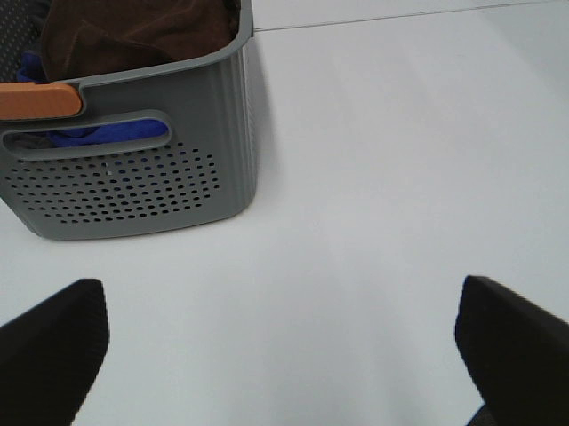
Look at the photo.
Prompt: What's the planar correction from the current tool axis to the orange handle at pixel column 40, row 99?
Response: left by 15.6 cm, up by 2.7 cm

Prompt: How far is the grey perforated basket at pixel column 134, row 177 from where the fingertips are?
Response: about 28.3 cm

Prompt: Does the blue cloth at pixel column 99, row 135 appear on the left or right relative to the tool tip?
Response: left

Prompt: Advance the TCP 10 cm along its approach direction: would it remain short of the orange handle at pixel column 40, row 99?
Response: yes

